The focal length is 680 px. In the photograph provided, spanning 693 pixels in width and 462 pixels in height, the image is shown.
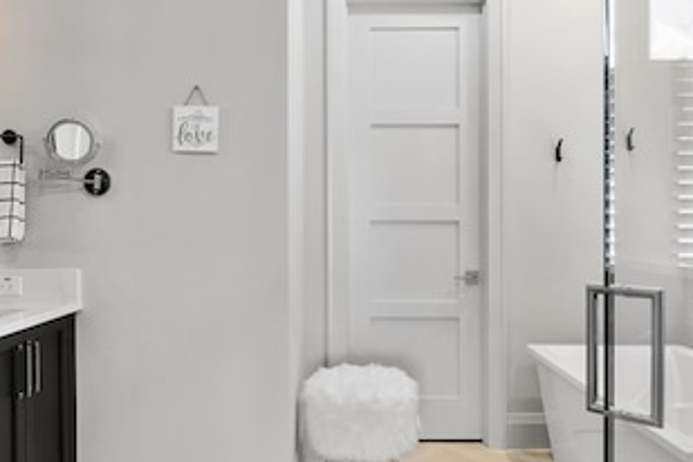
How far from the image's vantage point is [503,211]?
3.50 meters

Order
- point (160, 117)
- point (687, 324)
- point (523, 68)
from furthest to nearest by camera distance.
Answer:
point (523, 68) → point (160, 117) → point (687, 324)

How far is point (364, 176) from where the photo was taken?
11.8ft

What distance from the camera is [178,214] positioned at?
8.53 feet

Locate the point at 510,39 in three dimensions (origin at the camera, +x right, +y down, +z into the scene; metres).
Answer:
(0.85, -0.99, 3.50)

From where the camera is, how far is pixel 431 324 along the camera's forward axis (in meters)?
3.61

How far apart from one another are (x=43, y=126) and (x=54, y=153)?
0.13m

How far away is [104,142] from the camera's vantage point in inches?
102

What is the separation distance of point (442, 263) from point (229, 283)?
1383mm

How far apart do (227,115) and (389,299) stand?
57.6 inches

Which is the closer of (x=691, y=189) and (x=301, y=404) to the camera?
(x=691, y=189)

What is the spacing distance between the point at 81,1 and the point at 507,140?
6.89ft

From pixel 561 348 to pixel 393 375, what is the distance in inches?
34.7

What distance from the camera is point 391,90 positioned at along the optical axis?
3586 mm

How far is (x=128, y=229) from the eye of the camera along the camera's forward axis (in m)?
2.60

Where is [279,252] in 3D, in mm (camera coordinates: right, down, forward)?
(-259, 81, 2603)

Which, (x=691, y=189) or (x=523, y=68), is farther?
(x=523, y=68)

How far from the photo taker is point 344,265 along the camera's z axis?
3526 millimetres

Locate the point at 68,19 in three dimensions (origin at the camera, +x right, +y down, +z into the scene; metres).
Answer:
(-1.07, -0.81, 2.59)

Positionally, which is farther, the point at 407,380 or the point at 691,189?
the point at 407,380

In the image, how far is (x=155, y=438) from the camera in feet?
8.50

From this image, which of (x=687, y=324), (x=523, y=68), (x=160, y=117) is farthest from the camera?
(x=523, y=68)

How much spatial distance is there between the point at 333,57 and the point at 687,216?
2452 millimetres
